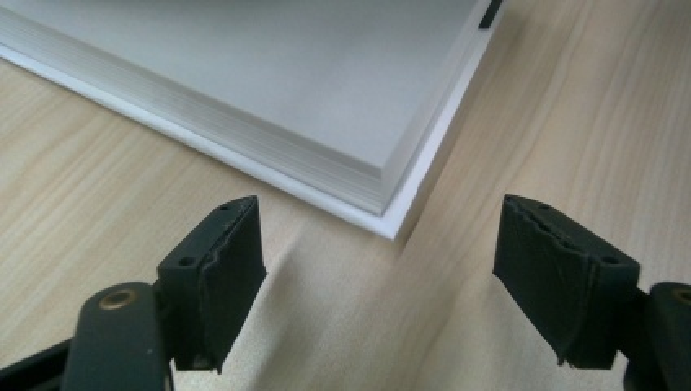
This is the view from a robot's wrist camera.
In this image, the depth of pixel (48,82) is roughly 15.7 cm.
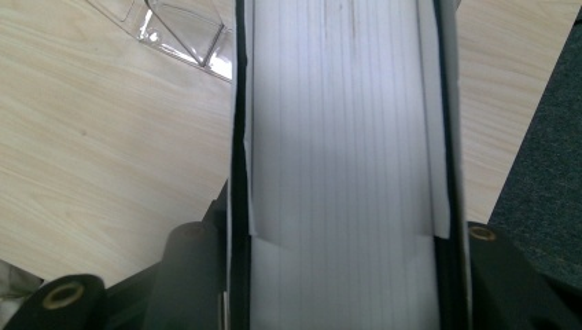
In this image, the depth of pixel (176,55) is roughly 29.2 cm.
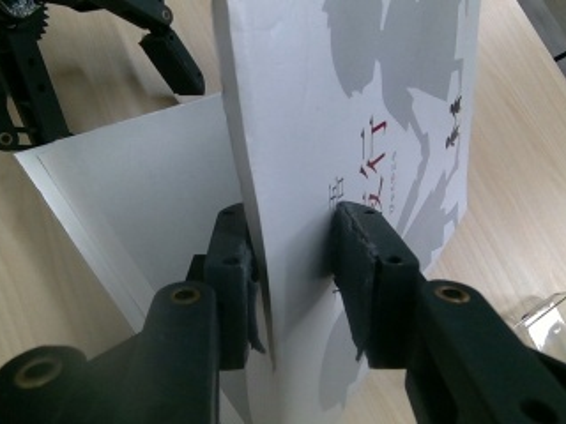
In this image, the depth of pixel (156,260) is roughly 21.3 cm.
